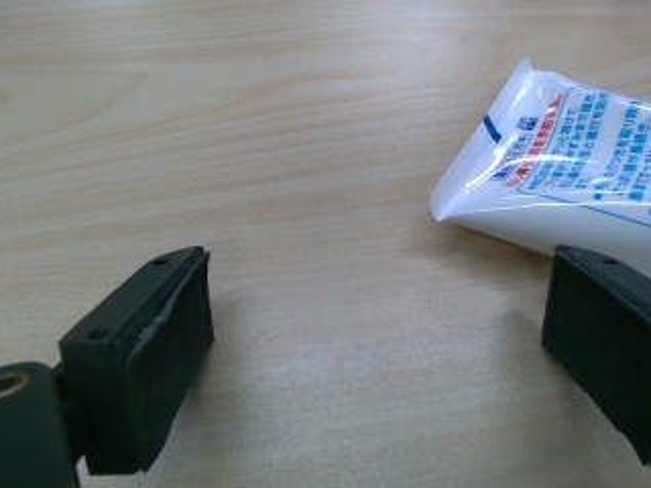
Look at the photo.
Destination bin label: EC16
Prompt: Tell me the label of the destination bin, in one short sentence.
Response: The destination bin label is EC16.

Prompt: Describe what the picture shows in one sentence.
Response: Two black gripper jaws are held apart over a light wood-grain surface, with a white tube printed with blue and red text lying at the right.

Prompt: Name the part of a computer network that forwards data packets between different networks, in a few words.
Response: A router.

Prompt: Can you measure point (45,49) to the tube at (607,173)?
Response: Approx. 17.9 cm.

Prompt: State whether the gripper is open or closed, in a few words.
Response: The gripper is open.

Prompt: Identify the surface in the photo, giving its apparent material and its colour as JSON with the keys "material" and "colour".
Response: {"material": "wood grain", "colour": "light tan"}

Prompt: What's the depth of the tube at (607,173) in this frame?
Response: Approx. 9.7 cm.

